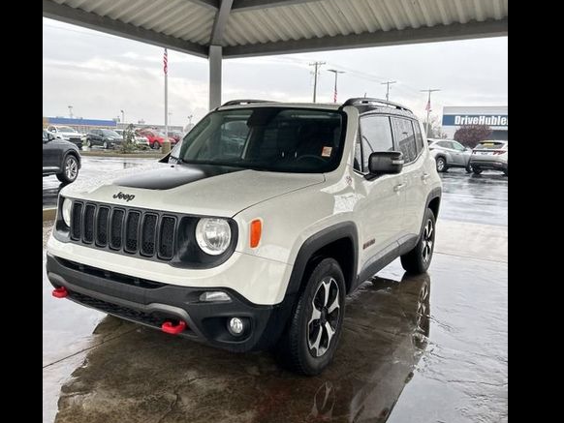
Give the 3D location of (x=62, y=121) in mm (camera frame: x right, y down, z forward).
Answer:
(-31539, -12949, 72522)

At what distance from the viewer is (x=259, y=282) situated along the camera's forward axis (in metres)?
2.73

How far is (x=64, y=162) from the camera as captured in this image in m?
12.3

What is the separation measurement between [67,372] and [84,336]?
590 millimetres

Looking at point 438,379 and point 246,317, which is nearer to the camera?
point 246,317

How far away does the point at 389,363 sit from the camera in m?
3.57

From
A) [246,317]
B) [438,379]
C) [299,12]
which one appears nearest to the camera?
[246,317]

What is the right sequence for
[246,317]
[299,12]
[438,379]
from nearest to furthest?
[246,317] → [438,379] → [299,12]

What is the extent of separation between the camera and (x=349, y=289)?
365cm

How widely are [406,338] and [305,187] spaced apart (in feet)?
5.37

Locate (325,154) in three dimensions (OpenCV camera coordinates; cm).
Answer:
(32, -42, 374)

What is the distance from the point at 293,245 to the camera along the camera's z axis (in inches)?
114

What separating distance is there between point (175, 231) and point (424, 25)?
8.01 metres

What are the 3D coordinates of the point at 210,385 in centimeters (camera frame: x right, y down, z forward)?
(-44, 108, 314)

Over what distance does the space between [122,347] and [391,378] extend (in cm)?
189

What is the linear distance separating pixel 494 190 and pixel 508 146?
52.1 ft

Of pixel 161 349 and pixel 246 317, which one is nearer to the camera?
pixel 246 317

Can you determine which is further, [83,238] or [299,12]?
[299,12]

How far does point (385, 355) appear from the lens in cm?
369

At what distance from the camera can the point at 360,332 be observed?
408 cm

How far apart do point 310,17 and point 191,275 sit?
26.6 feet

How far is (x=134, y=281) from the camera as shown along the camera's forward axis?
2885 mm

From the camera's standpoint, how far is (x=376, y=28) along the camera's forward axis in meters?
9.70
